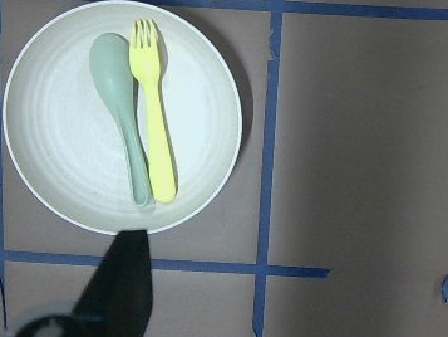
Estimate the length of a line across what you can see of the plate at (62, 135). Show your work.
Actual size ≈ 19.7 cm
Edges: (4, 120), (240, 113)
Apparent size = √((240 − 4)² + (120 − 113)²) = 236 px
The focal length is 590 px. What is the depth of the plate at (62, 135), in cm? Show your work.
Depth = focal length × actual size / apparent size = 590 × 19.7 / 236 = 49.2 cm
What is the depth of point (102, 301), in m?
0.111
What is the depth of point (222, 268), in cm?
53.6
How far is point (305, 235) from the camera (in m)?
0.529
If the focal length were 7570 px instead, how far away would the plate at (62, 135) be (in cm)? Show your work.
Depth = focal length × actual size / apparent size = 7570 × 19.7 / 236 = 631.9 cm
